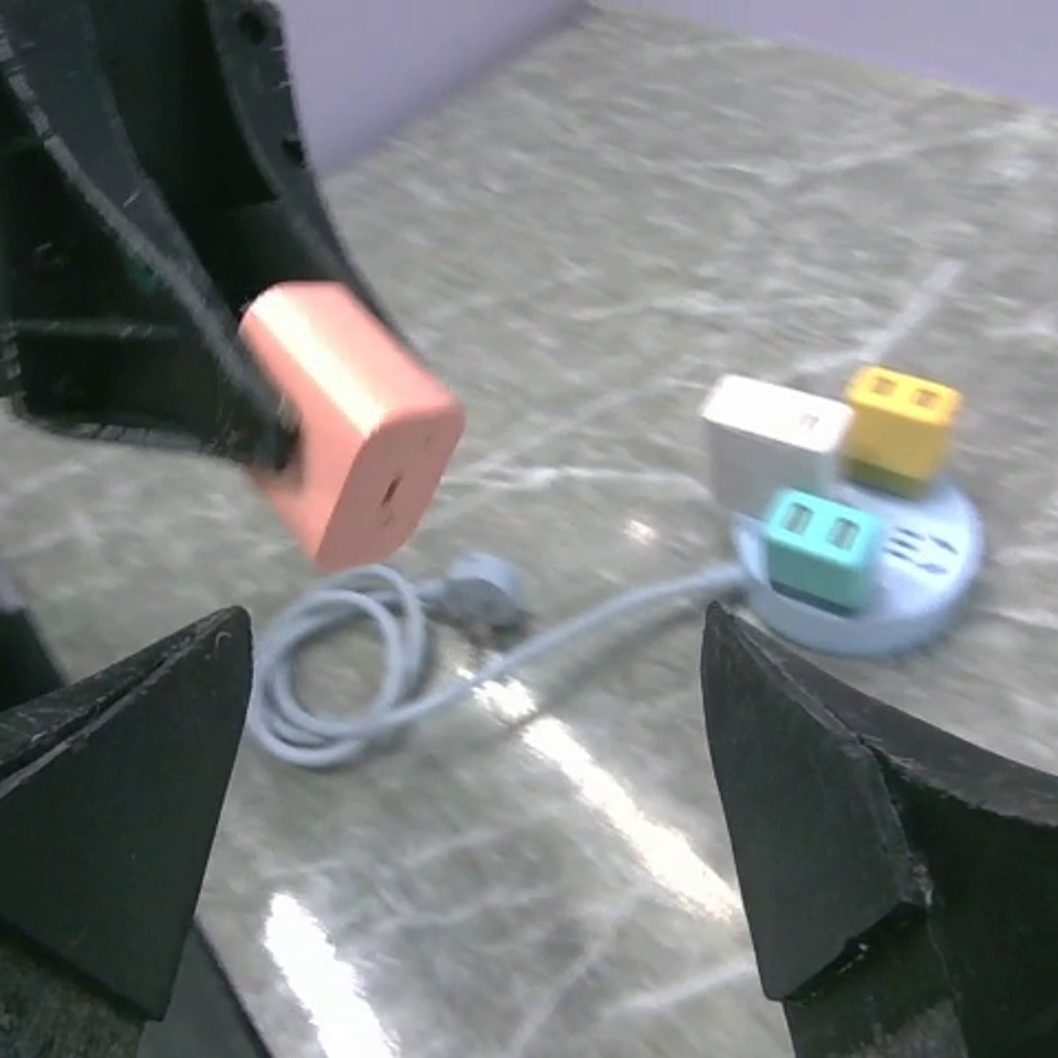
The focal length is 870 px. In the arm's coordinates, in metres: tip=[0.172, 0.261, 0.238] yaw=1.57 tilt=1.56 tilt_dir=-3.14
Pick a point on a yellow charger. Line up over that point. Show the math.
Yellow charger: at (904, 413)
Where the gripper would land: (641, 953)
Gap right in the picture ≈ 0.134 m
Gap up in the picture ≈ 0.179 m
Picture right, in the arm's axes = (cos(yaw), sin(yaw)) = (cos(1.57), sin(1.57)) = (0.001, 1.000)
Picture up, in the arm's axes = (-sin(yaw), cos(yaw)) = (-1.000, 0.001)
Move = gap right · picture right + gap up · picture up = 0.134 · (0.001, 1.000) + 0.179 · (-1.000, 0.001) = (-0.179, 0.134) m
Target = tip + move = (0.172, 0.261) + (-0.179, 0.134) = (-0.007, 0.395) m
Distance to move = √((-0.179)² + 0.134²) = 0.224 m
Lined up before the move (within 0.02 m)? 0.224 ≥ 0.02, so no
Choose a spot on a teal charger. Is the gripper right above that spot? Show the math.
Teal charger: at (825, 545)
Where the gripper would land: (641, 953)
Gap right in the picture ≈ 0.090 m
Gap up in the picture ≈ 0.120 m
Picture right, in the arm's axes = (cos(yaw), sin(yaw)) = (cos(1.57), sin(1.57)) = (0.001, 1.000)
Picture up, in the arm's axes = (-sin(yaw), cos(yaw)) = (-1.000, 0.001)
Move = gap right · picture right + gap up · picture up = 0.090 · (0.001, 1.000) + 0.120 · (-1.000, 0.001) = (-0.120, 0.090) m
Target = tip + move = (0.172, 0.261) + (-0.120, 0.090) = (0.052, 0.351) m
Distance to move = √((-0.120)² + 0.090²) = 0.150 m
Lined up (within 0.02 m)? 0.150 ≥ 0.02, so no
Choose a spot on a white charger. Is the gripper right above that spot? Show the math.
White charger: at (776, 439)
Where the gripper would land: (641, 953)
Gap right in the picture ≈ 0.081 m
Gap up in the picture ≈ 0.167 m
Picture right, in the arm's axes = (cos(yaw), sin(yaw)) = (cos(1.57), sin(1.57)) = (0.001, 1.000)
Picture up, in the arm's axes = (-sin(yaw), cos(yaw)) = (-1.000, 0.001)
Move = gap right · picture right + gap up · picture up = 0.081 · (0.001, 1.000) + 0.167 · (-1.000, 0.001) = (-0.167, 0.081) m
Target = tip + move = (0.172, 0.261) + (-0.167, 0.081) = (0.005, 0.342) m
Distance to move = √((-0.167)² + 0.081²) = 0.186 m
Lined up (within 0.02 m)? 0.186 ≥ 0.02, so no
